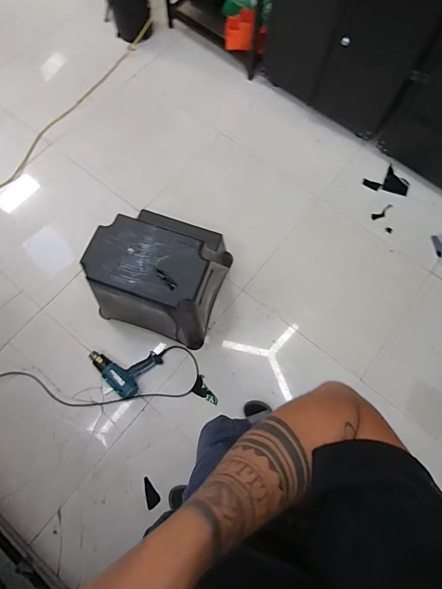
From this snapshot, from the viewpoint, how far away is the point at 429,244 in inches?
63.21

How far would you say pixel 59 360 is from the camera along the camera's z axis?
141.3 cm

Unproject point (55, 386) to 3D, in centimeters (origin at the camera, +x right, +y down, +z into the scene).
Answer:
(-64.2, 35.7, 137.0)

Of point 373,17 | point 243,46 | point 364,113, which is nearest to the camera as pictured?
point 373,17

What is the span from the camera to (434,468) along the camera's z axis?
4.414ft

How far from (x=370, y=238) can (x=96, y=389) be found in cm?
134.4

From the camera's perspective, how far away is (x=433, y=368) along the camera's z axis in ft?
4.705

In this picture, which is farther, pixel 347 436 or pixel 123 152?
pixel 123 152

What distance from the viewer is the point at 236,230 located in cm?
161.4

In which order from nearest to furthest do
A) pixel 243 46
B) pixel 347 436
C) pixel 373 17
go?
pixel 347 436 < pixel 373 17 < pixel 243 46

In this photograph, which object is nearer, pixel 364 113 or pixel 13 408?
pixel 13 408

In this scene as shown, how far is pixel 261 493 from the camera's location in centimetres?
21.1

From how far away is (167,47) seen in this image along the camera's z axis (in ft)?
6.541

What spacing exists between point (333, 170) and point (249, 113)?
57.0 cm

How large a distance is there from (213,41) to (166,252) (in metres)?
1.648

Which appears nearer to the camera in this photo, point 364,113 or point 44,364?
point 44,364

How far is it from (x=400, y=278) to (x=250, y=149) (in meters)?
0.993

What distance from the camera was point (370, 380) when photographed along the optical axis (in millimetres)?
1425

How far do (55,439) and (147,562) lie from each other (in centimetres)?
134.2

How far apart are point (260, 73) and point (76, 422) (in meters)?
1.926

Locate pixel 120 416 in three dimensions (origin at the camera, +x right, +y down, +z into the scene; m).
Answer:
(-0.377, 0.459, 1.325)

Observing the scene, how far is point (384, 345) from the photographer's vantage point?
4.774ft

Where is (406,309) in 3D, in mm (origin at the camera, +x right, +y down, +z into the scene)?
(782, 62, 1486)
